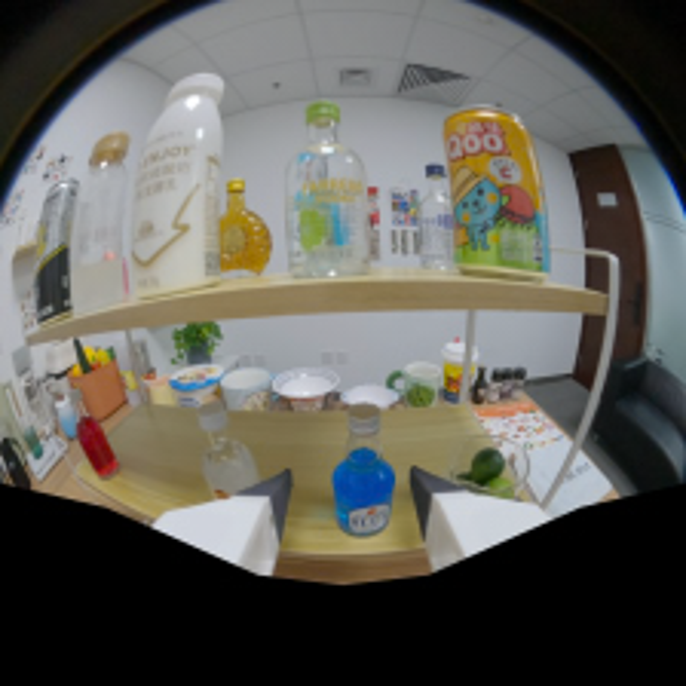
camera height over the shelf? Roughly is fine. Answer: Roughly 0.18 metres
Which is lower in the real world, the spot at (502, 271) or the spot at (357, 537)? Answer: The spot at (357, 537)
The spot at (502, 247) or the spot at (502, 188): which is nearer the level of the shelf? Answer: The spot at (502, 247)
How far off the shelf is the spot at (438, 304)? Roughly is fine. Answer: Roughly 0.16 metres
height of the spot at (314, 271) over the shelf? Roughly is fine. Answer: Roughly 0.17 metres
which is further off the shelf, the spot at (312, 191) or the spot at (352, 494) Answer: The spot at (312, 191)
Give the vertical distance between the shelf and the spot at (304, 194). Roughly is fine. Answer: Roughly 0.21 metres
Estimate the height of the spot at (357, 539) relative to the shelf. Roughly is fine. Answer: Roughly 0.00 metres
